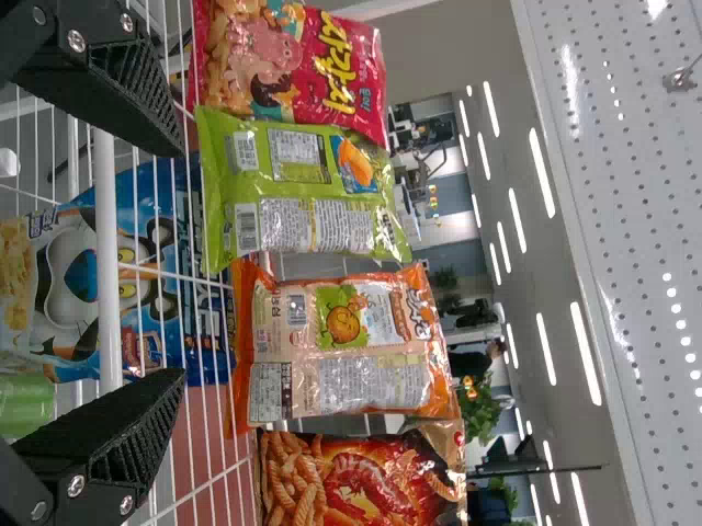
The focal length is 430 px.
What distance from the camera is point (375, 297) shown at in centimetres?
44.1

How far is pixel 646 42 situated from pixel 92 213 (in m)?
0.620

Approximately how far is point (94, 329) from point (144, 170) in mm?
180

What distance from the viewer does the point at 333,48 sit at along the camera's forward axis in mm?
495

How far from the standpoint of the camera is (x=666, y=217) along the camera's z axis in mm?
430

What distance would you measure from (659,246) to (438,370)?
0.256 metres

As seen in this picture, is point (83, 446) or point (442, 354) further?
point (442, 354)

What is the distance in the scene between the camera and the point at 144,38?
129 mm

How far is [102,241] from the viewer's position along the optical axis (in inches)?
10.81

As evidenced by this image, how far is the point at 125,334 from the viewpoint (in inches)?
17.07

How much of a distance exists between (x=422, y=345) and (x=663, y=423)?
0.233m

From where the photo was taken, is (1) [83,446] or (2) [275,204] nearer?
(1) [83,446]

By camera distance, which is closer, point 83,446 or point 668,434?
point 83,446

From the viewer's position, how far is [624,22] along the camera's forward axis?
1.527 feet

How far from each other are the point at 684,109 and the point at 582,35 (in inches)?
5.20

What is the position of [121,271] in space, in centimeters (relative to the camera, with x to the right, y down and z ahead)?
(-24.7, 1.1, 45.2)

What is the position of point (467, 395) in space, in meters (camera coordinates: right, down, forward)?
(1.637, 1.977, 6.311)

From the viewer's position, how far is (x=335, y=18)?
0.520 meters

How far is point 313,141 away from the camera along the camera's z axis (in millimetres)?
456

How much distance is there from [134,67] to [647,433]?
1.609 feet

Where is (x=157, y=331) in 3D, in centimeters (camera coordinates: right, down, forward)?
(-20.4, 7.3, 44.3)
